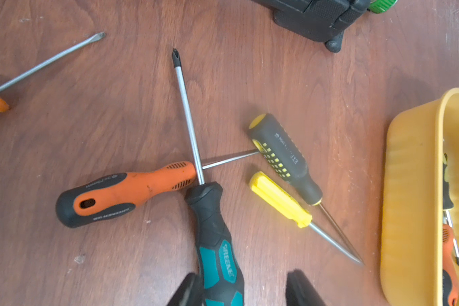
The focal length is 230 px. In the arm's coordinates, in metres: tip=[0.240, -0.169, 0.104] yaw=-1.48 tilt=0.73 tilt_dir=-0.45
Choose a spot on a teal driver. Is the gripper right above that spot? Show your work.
Teal driver: pixel (221, 267)
Where the gripper would land: (204, 241)
Gap right in the image ≈ 0.011 m
Gap up in the image ≈ -0.016 m
Image right, in the arm's axes = (cos(yaw), sin(yaw)) = (cos(-1.48), sin(-1.48)) = (0.091, -0.996)
Image up, in the arm's axes = (-sin(yaw), cos(yaw)) = (0.996, 0.091)
Move = gap right * image right + gap up * image up = 0.011 * (0.091, -0.996) + (-0.016) * (0.996, 0.091) = (-0.015, -0.012) m
New position = tip + move = (0.240, -0.169) + (-0.015, -0.012) = (0.225, -0.181) m
Length of the move = sqrt((-0.015)^2 + (-0.012)^2) = 0.019 m
Lined up (within 0.02 m)? 0.019 < 0.02, so yes
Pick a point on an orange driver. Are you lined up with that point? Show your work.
Orange driver: pixel (124, 191)
Where the gripper would land: (204, 241)
Gap right in the image ≈ -0.052 m
Gap up in the image ≈ 0.033 m
Image right, in the arm's axes = (cos(yaw), sin(yaw)) = (cos(-1.48), sin(-1.48)) = (0.091, -0.996)
Image up, in the arm's axes = (-sin(yaw), cos(yaw)) = (0.996, 0.091)
Move = gap right * image right + gap up * image up = -0.052 * (0.091, -0.996) + 0.033 * (0.996, 0.091) = (0.028, 0.055) m
New position = tip + move = (0.240, -0.169) + (0.028, 0.055) = (0.268, -0.114) m
Length of the move = sqrt(0.028^2 + 0.055^2) = 0.062 m
Lined up (within 0.02 m)? 0.062 >= 0.02, so no
